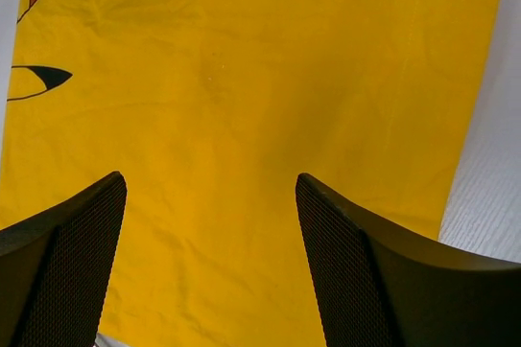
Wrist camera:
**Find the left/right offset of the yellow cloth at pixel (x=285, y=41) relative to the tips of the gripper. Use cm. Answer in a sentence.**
To line the gripper up with the yellow cloth at pixel (x=285, y=41), it needs to move 5.0 cm right.

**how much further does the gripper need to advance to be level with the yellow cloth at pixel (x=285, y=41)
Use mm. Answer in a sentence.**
The remaining forward travel before the fingers are even with the yellow cloth at pixel (x=285, y=41) is 131 mm.

